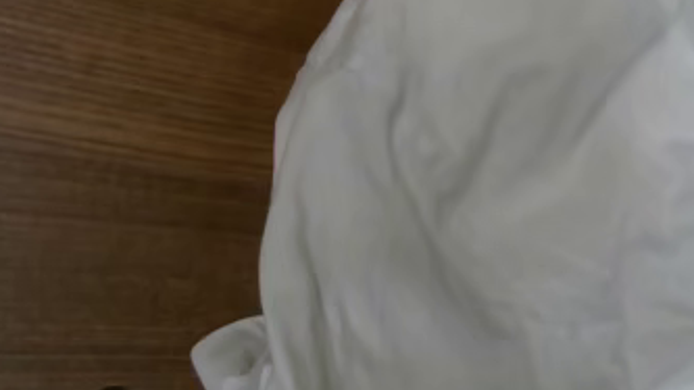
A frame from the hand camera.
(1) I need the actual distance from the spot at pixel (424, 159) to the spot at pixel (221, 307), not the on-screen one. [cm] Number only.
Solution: 8.8
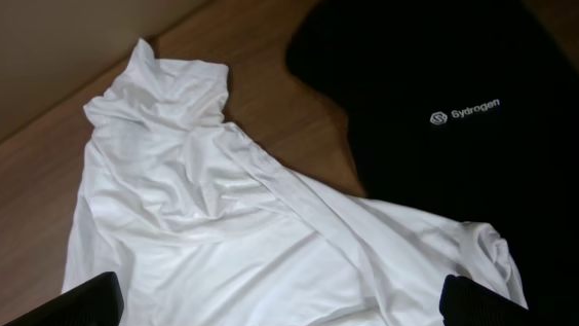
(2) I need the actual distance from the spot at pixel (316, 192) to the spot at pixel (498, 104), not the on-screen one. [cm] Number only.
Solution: 24.3
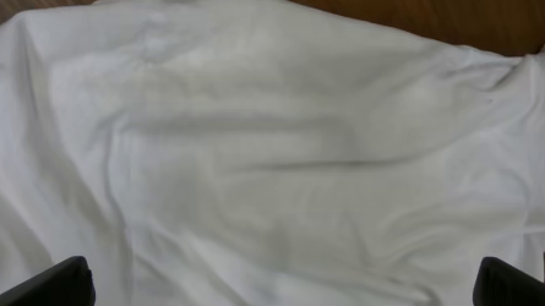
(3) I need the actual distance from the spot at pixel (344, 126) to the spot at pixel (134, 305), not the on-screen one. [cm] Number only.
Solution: 16.1
